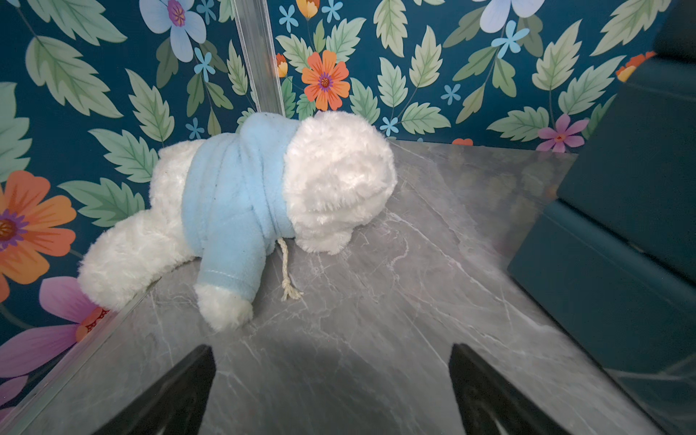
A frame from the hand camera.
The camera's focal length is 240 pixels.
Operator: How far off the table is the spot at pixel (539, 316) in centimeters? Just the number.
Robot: 0.0
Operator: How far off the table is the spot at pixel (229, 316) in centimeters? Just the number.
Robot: 2.9
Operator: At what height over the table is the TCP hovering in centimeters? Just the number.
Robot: 8.4
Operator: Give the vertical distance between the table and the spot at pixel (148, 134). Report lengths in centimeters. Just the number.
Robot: 8.2
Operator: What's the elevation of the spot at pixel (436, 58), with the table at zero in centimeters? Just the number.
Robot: 10.6
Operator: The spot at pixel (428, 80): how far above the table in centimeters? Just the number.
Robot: 7.9
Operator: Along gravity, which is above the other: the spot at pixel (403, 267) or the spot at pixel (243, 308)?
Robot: spot at pixel (243, 308)
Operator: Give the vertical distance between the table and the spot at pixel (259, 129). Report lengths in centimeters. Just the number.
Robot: 11.2
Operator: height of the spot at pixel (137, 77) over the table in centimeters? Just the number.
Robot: 13.2
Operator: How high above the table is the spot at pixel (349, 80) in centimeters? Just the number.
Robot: 7.6
